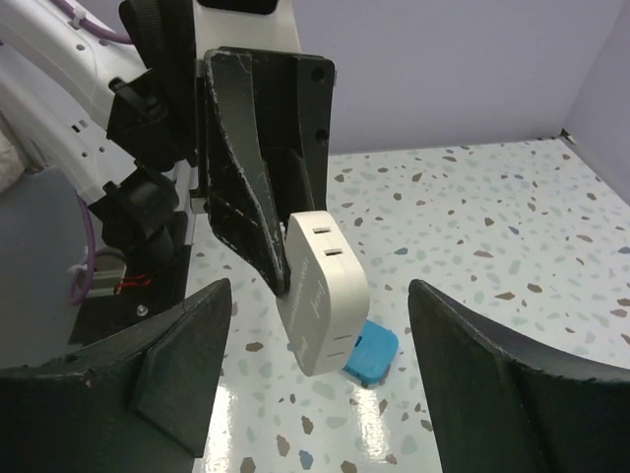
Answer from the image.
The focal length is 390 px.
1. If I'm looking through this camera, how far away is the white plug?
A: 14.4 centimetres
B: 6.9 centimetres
A
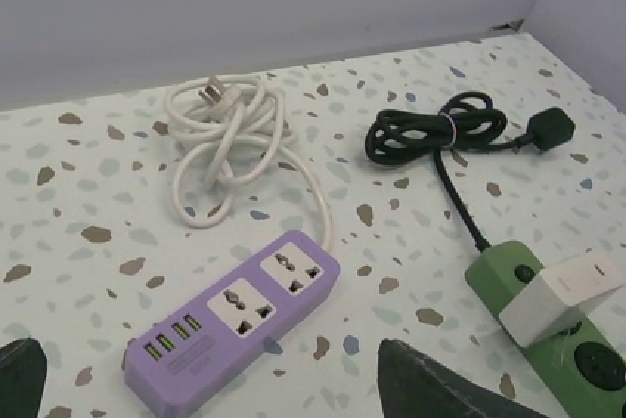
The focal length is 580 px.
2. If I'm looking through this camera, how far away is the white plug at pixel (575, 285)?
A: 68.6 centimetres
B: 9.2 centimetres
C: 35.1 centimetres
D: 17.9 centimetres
C
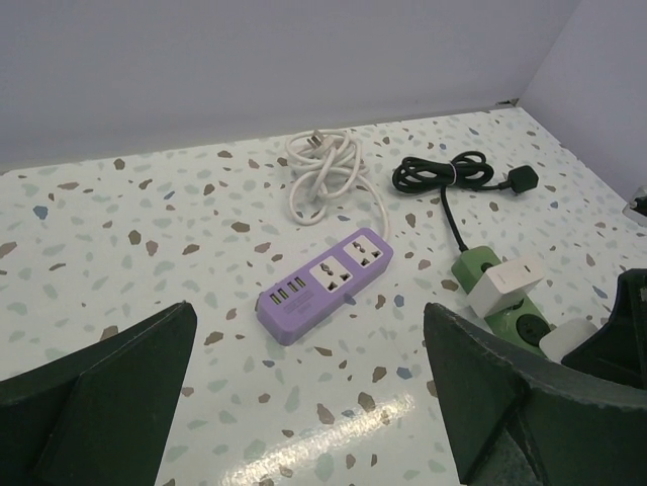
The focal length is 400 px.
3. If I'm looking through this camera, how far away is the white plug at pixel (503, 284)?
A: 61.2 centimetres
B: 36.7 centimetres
B
